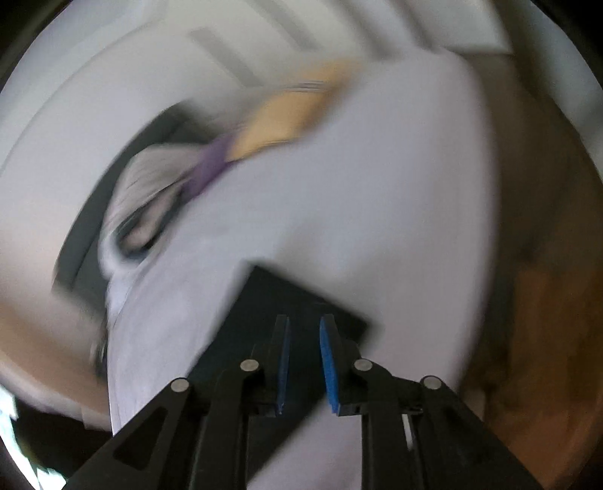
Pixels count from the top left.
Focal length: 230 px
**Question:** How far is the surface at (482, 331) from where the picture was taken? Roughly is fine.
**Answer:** It's roughly 134 millimetres from the lens.

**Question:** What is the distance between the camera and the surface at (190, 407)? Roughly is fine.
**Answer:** Approximately 61 millimetres.

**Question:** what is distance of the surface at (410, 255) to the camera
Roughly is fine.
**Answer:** Close to 217 millimetres.

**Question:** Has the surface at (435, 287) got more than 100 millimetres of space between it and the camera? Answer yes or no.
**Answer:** Yes.

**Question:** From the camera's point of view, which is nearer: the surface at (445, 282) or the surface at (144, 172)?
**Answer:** Looks like the surface at (445, 282).

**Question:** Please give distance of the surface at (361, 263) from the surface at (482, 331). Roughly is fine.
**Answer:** Just about 152 millimetres.

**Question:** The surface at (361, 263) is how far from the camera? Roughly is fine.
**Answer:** Depth: 256 millimetres.

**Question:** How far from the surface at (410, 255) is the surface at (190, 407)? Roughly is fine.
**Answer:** ~224 millimetres

